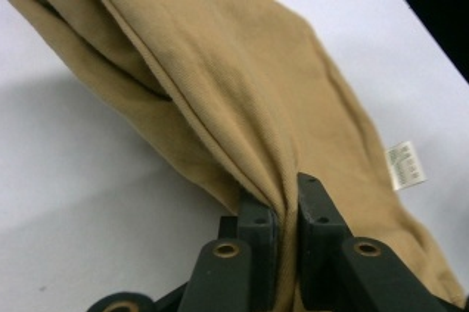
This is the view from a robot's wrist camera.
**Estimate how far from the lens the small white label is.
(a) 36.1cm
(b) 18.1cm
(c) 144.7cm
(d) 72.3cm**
(b) 18.1cm

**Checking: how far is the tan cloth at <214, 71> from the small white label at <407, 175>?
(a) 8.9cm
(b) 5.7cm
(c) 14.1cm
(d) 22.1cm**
(c) 14.1cm

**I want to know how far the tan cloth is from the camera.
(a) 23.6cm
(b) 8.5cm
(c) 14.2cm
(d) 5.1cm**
(b) 8.5cm

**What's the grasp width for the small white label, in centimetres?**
1.6cm.

